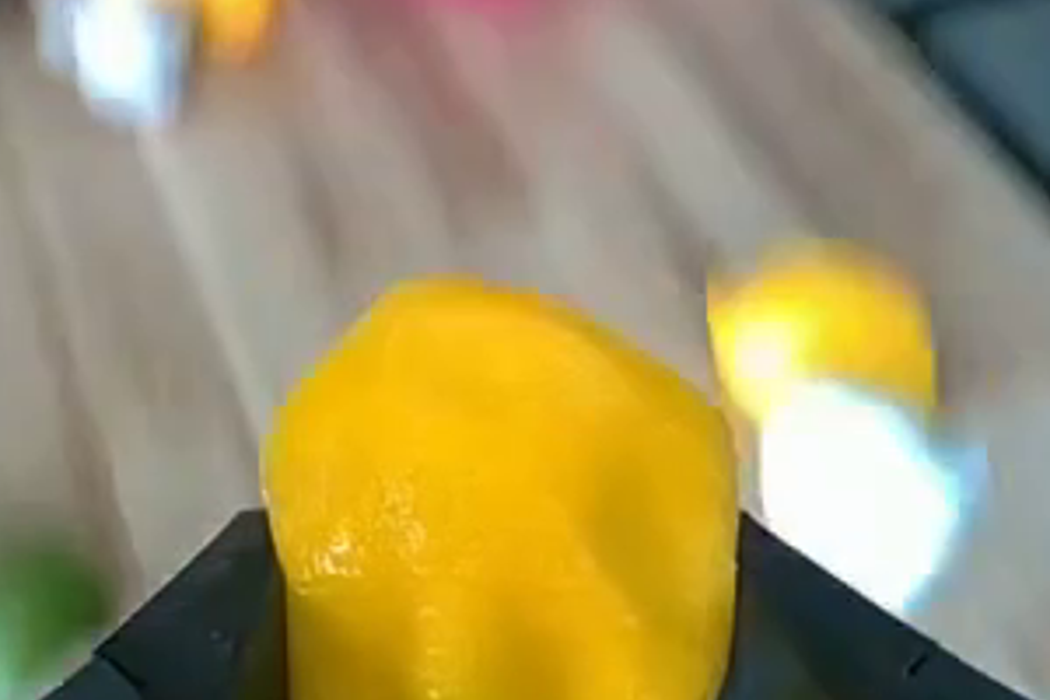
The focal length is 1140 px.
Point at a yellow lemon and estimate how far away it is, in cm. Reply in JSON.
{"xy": [498, 575], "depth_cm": 8.7}
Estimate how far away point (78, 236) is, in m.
0.383
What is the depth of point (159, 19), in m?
0.400
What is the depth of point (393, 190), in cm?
40.4
